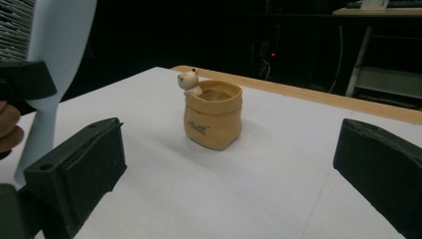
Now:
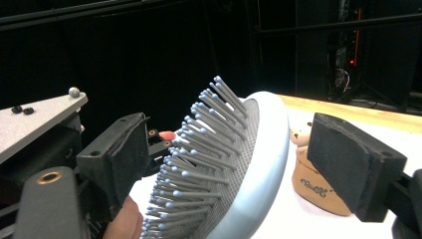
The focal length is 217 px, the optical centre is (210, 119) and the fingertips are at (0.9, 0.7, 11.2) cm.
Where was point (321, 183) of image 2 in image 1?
[202, 121]
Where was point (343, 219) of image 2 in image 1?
[219, 153]
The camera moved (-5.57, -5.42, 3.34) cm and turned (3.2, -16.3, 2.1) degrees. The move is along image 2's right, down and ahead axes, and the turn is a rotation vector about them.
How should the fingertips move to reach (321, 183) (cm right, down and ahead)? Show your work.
Match in image 1: (202, 121)
Lens distortion: small
Without the rotation = (202, 121) rotated by (-3.2, 16.3, -2.1) degrees = (265, 133)
Shift in x = 265 - 321 = -56 px
Pixels from centre = 265 - 210 = 55 px
Depth = (focal length * move right - pixels from centre * move ahead) / shift = (217 * (-5.57) - 55 * 3.34) / (-56) = (-1208.69 - 183.7) / (-56) = -1392.39 / (-56) = 24.9 cm
Right of the camera = (x - centre x) * depth / focal length = (321 - 210) * 24.9 / 217 = 12.7 cm
Down from the camera = (y - centre y) * depth / focal length = (183 - 119) * 24.9 / 217 = 7.3 cm
Offset = (right, down, depth) - fingertips = (12.7, 7.3, 24.9) - (0.9, 0.7, 11.2) = (11.8, 6.6, 13.7) cm
Would the fingertips close on that exact spot? no
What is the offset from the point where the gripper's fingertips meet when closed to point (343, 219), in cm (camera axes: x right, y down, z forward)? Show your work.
Match in image 1: (219, 153)
Lens distortion: small
Without the rotation = (219, 153) rotated by (-3.2, 16.3, -2.1) degrees = (285, 166)
Shift in x = 285 - 343 = -58 px
Pixels from centre = 285 - 210 = 75 px
Depth = (focal length * move right - pixels from centre * move ahead) / shift = (217 * (-5.57) - 75 * 3.34) / (-58) = (-1208.69 - 250.5) / (-58) = -1459.19 / (-58) = 25.2 cm
Right of the camera ≈ 15.7 cm
Down from the camera ≈ 11.8 cm
Offset = (right, down, depth) - fingertips = (15.7, 11.8, 25.2) - (0.9, 0.7, 11.2) = (14.8, 11.1, 14.0) cm
Would the fingertips close on that exact spot? no
